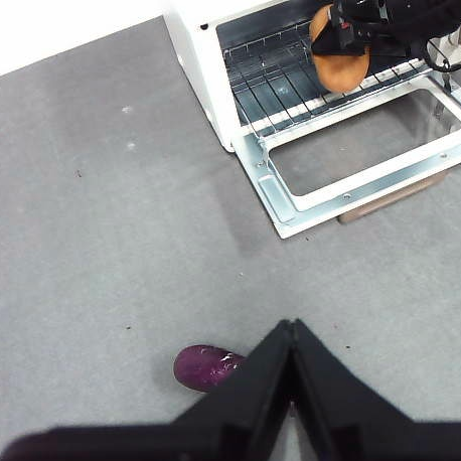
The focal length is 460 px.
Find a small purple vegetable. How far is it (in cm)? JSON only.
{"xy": [207, 365], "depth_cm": 42.2}
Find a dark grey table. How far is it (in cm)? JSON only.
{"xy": [102, 233], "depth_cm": 56.0}
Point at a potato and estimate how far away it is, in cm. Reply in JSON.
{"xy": [338, 60], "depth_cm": 51.8}
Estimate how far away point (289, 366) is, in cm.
10.9
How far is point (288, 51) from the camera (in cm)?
65.2
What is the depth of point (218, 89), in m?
0.49
